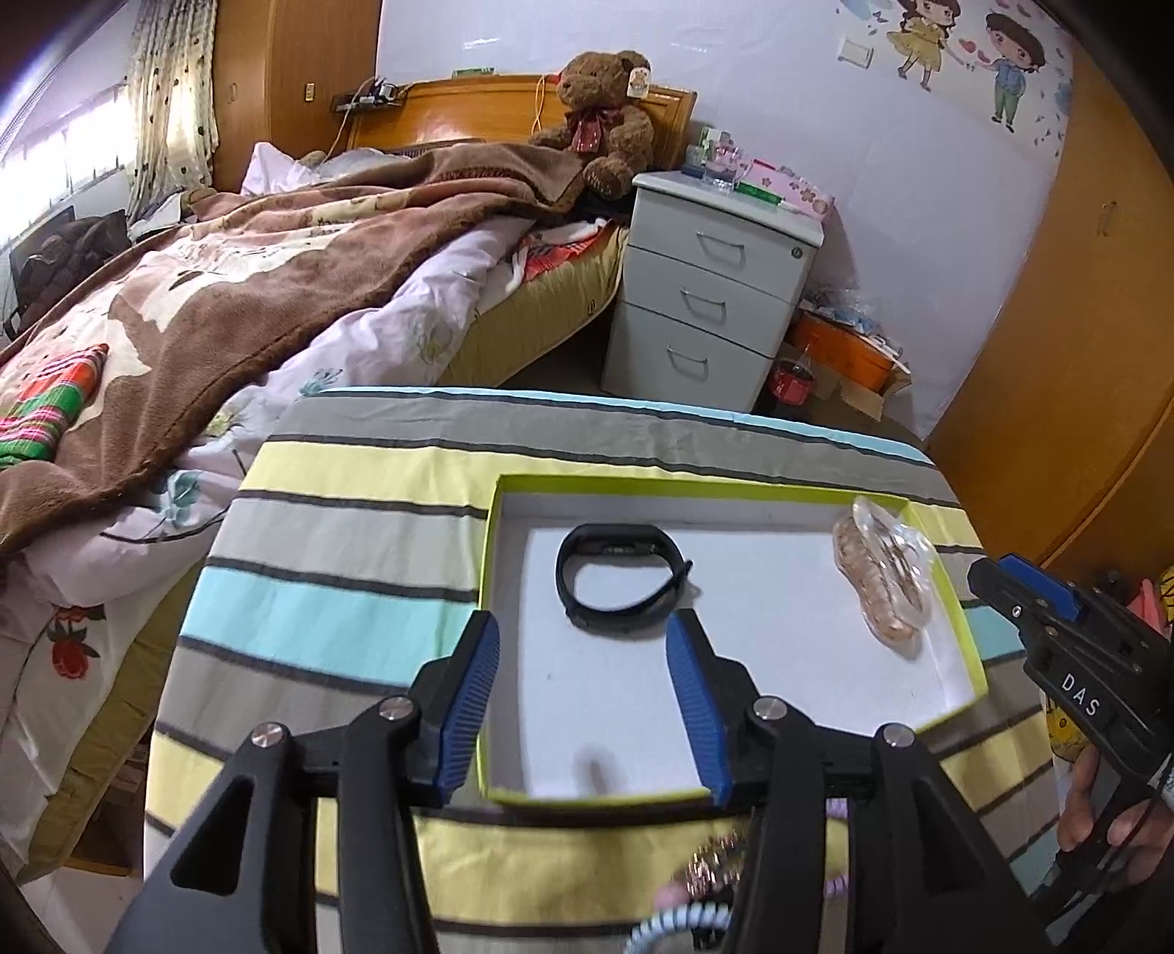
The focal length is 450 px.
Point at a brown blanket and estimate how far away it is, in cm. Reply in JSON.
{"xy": [221, 329], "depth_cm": 39.4}
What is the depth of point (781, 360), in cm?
98.9
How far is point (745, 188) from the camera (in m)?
0.83
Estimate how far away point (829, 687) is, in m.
0.19
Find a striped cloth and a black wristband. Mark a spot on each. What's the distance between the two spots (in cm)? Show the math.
Striped cloth: pixel (340, 574), depth ≈ 20.3 cm
Black wristband: pixel (593, 538), depth ≈ 21.9 cm
Difference in the image plane ≈ 12.9 cm
Depth difference = 21.9 - 20.3 = 1.6 cm
Total distance = √(difference in the image plane² + depth difference²) = √(12.9² + 1.6²) = 13.0 cm
